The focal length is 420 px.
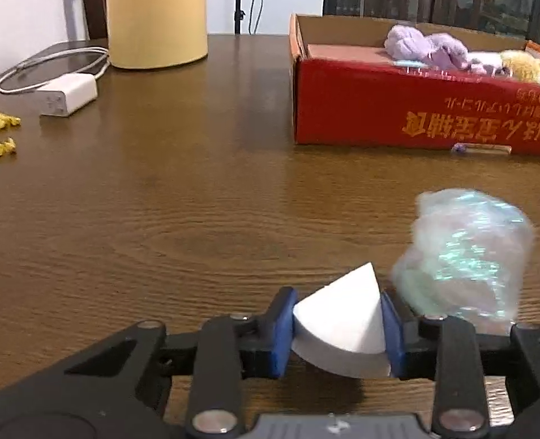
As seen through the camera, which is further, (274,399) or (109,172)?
(109,172)

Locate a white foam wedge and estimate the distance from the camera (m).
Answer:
(342, 335), 0.120 m

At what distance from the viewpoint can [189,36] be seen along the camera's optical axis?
50.3cm

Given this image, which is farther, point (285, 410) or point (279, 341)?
point (285, 410)

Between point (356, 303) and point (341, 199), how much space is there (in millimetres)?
147

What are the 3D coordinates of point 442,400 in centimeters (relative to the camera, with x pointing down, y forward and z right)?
(3.2, 6.3, 2.8)

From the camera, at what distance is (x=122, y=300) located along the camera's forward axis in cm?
19.8

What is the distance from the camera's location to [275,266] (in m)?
0.22

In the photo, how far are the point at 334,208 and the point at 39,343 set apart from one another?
0.609 ft

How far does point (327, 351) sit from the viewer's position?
0.397 ft

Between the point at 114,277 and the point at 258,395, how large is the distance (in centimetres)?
10.1

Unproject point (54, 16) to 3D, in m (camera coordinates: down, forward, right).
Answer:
(-0.383, 0.690, -0.446)

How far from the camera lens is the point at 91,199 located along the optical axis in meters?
0.27

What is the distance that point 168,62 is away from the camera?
500 mm

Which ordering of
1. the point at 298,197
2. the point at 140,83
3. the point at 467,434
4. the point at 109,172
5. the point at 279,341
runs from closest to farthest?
the point at 467,434 → the point at 279,341 → the point at 298,197 → the point at 109,172 → the point at 140,83

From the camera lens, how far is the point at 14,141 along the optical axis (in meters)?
0.35

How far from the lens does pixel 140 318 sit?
188 millimetres

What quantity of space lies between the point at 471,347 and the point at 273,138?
27.7cm

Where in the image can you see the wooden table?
(172, 213)
